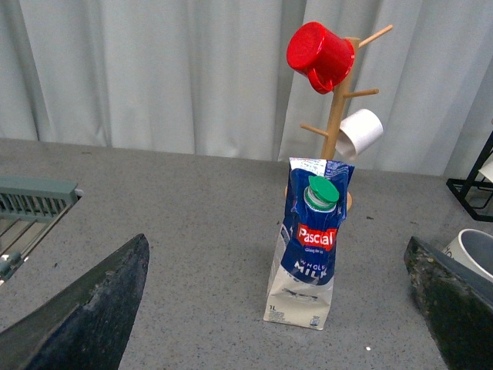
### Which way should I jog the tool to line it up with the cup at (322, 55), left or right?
Right

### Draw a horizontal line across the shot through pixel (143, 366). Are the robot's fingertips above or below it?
Above

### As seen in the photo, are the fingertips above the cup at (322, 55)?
No

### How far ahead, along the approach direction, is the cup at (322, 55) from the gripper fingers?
About 0.351 meters

